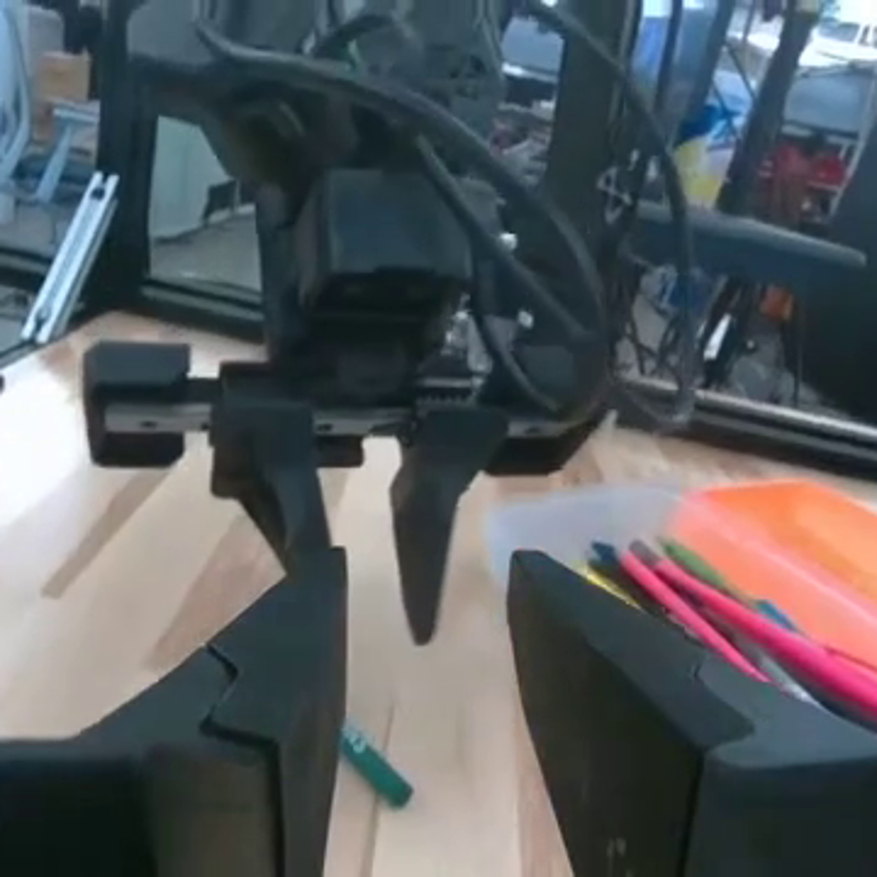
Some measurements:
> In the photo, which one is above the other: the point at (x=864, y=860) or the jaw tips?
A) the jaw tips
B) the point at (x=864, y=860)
A
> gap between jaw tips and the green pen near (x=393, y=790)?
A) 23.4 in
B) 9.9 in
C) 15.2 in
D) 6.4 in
D
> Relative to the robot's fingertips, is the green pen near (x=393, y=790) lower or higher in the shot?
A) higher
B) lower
B
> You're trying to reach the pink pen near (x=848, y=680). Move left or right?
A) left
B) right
B
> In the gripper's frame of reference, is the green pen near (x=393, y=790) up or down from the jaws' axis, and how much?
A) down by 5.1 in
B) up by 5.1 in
A
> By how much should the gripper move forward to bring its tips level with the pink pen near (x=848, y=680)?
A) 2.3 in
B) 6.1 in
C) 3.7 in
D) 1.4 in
B
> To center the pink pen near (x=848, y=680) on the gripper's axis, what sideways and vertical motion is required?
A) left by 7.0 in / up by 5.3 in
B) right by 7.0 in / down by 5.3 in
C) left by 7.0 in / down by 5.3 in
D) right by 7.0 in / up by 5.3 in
B
